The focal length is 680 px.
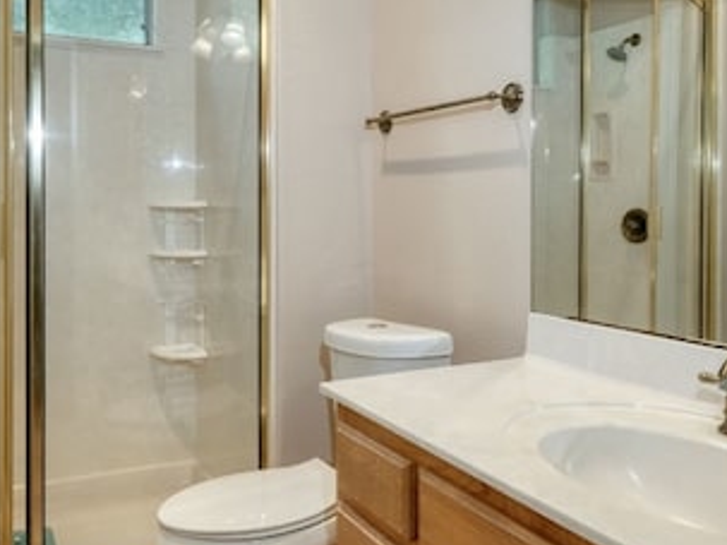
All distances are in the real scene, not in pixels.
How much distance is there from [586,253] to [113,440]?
6.51ft

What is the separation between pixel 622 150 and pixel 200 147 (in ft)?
5.64

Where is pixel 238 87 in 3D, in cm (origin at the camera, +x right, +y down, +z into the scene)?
(-44, -65, 231)

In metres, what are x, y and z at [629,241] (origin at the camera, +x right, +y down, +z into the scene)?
(0.54, -0.07, 1.42)

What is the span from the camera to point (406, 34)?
204 cm

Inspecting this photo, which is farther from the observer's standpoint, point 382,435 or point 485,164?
point 485,164

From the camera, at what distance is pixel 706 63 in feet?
3.98

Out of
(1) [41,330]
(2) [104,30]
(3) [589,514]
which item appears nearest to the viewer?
(3) [589,514]

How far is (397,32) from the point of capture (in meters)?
2.08

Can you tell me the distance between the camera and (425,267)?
6.64 feet

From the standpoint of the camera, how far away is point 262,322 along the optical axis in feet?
7.26

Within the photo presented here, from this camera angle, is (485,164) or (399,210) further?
(399,210)

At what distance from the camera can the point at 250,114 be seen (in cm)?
222

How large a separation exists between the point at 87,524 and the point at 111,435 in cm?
38

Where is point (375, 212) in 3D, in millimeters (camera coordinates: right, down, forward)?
(36, -207, 2261)

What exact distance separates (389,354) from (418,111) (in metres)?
0.71

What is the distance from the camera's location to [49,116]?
2449 mm

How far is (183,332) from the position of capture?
2714 mm

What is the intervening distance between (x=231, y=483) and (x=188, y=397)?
990 millimetres

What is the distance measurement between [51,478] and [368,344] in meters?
1.44

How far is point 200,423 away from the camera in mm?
2632

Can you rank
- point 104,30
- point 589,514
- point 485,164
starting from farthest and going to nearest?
1. point 104,30
2. point 485,164
3. point 589,514
